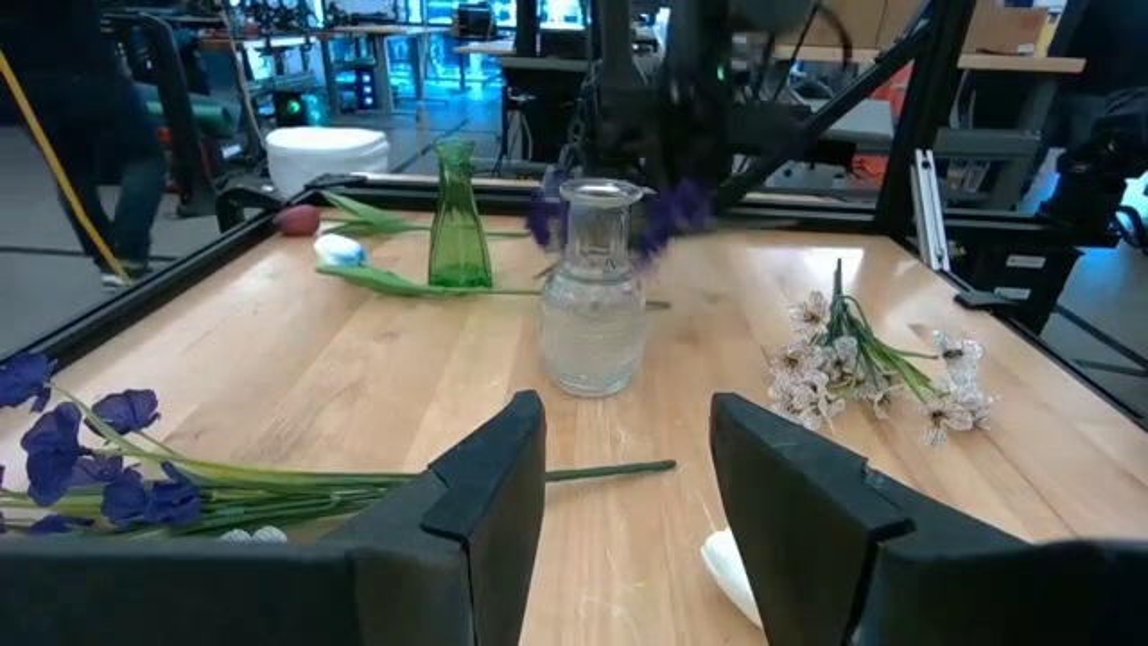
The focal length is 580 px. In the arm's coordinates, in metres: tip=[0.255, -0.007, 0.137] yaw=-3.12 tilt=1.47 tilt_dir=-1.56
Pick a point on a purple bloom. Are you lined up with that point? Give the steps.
Purple bloom: at (49, 442)
Spot straight below the gripper: below the image
Error right in the image ≈ -0.204 m
Error up in the image ≈ 0.082 m
Image right, in the arm's axes = (cos(yaw), sin(yaw)) = (cos(-3.12), sin(-3.12)) = (-1.000, -0.022)
Image up, in the arm's axes = (-sin(yaw), cos(yaw)) = (0.022, -1.000)
Move = error right * image right + error up * image up = -0.204 * (-1.000, -0.022) + 0.082 * (0.022, -1.000) = (0.206, -0.078) m
Target = tip + move = (0.255, -0.007) + (0.206, -0.078) = (0.461, -0.085) m
Length of the move = sqrt(0.206^2 + (-0.078)^2) = 0.220 m
Lined up (within 0.02 m)? 0.220 >= 0.02, so no
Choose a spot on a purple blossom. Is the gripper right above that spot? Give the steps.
Purple blossom: at (173, 501)
Spot straight below the gripper: below the image
Error right in the image ≈ -0.176 m
Error up in the image ≈ 0.094 m
Image right, in the arm's axes = (cos(yaw), sin(yaw)) = (cos(-3.12), sin(-3.12)) = (-1.000, -0.022)
Image up, in the arm's axes = (-sin(yaw), cos(yaw)) = (0.022, -1.000)
Move = error right * image right + error up * image up = -0.176 * (-1.000, -0.022) + 0.094 * (0.022, -1.000) = (0.178, -0.090) m
Target = tip + move = (0.255, -0.007) + (0.178, -0.090) = (0.433, -0.097) m
Length of the move = sqrt(0.178^2 + (-0.090)^2) = 0.199 m
Lined up (within 0.02 m)? 0.199 >= 0.02, so no
